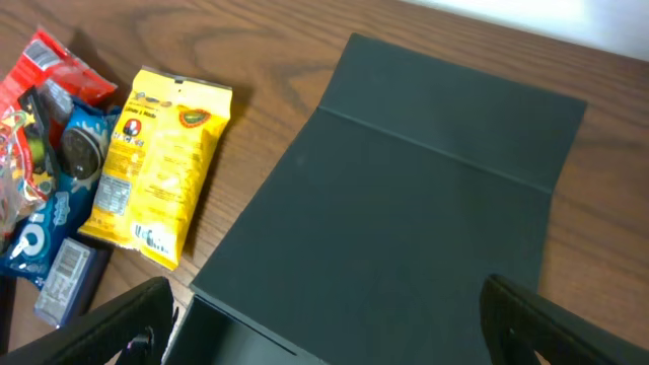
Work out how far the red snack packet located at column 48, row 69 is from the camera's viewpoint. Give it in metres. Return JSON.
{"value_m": 0.325}

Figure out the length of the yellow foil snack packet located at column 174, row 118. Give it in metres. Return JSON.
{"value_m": 0.168}

